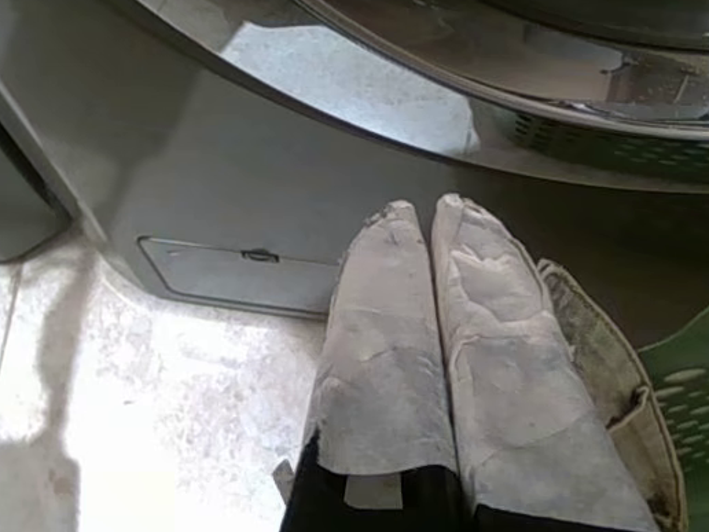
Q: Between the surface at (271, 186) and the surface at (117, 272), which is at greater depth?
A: the surface at (117, 272)
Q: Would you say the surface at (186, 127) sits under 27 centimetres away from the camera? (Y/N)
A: N
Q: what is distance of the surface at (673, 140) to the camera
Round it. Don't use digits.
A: thirty-five centimetres
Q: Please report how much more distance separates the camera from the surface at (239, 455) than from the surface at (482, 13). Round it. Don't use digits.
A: thirty-six centimetres
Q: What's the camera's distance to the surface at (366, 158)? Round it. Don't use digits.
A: forty-three centimetres
